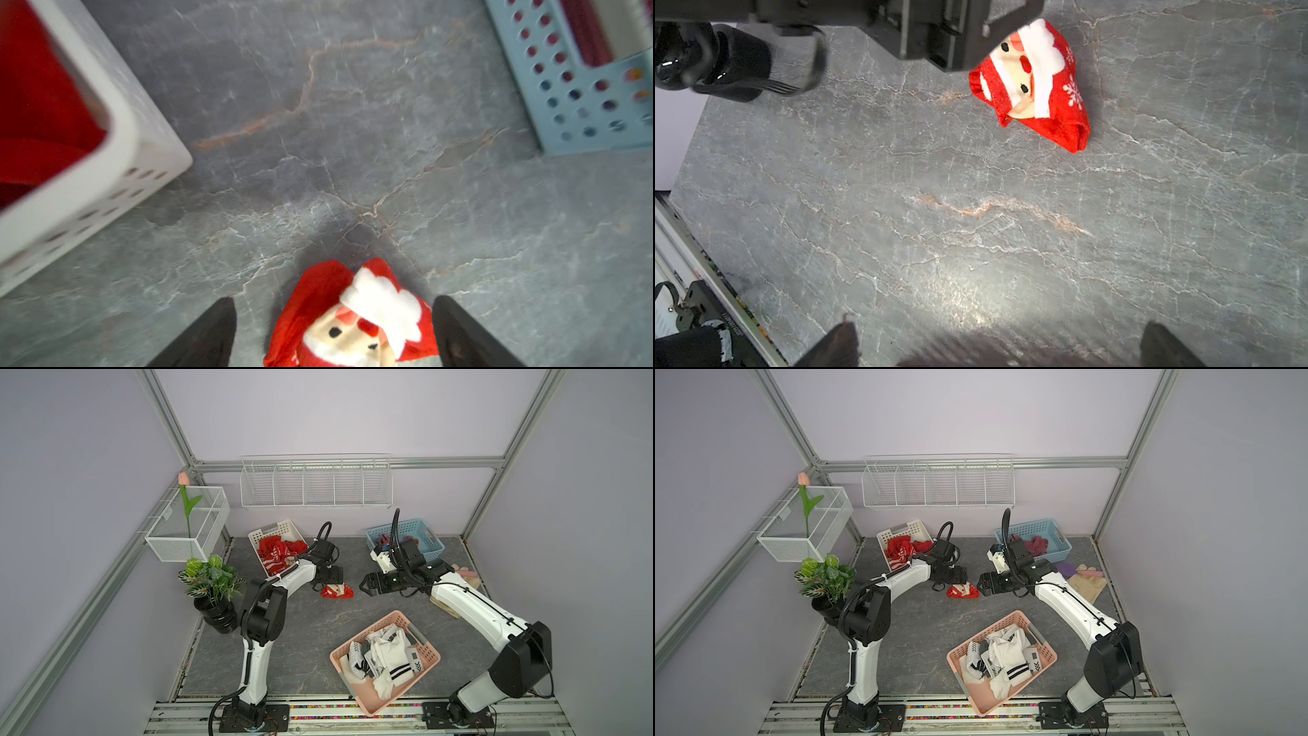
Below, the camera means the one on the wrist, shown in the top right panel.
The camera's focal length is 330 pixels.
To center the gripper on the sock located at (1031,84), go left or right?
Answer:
Right.
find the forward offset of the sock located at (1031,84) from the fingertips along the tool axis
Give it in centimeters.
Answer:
~20.0 cm.
